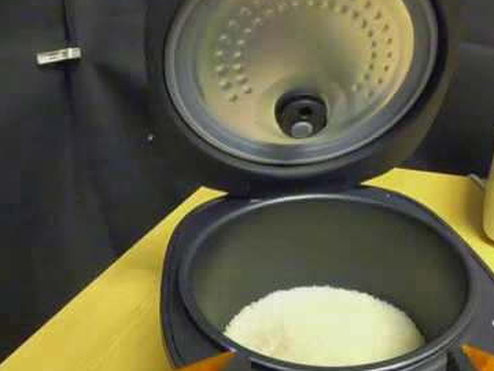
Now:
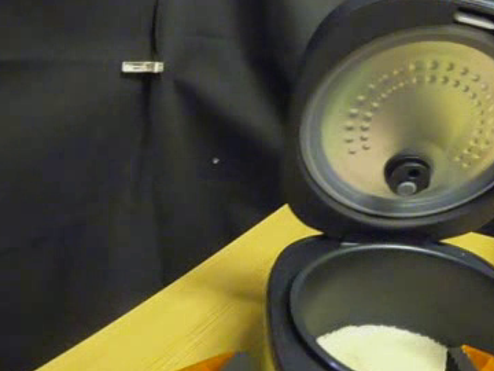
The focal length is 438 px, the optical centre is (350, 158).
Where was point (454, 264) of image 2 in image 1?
[376, 208]
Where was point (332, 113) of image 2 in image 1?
[198, 58]
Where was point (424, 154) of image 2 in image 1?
[316, 90]
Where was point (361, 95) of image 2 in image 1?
[223, 34]
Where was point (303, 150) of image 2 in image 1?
[176, 103]
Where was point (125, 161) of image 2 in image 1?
[60, 154]
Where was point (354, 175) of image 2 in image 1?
[241, 123]
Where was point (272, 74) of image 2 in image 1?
hidden
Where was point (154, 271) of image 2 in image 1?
[114, 261]
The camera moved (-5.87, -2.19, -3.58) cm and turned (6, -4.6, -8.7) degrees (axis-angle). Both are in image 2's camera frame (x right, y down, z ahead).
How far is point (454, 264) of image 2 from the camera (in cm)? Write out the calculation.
In image 1: (376, 208)
Lens distortion: too large to triangulate
Estimated depth ~ 39.9 cm
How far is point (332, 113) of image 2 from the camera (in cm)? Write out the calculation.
In image 1: (198, 58)
Lens distortion: too large to triangulate
Estimated depth ~ 34.3 cm
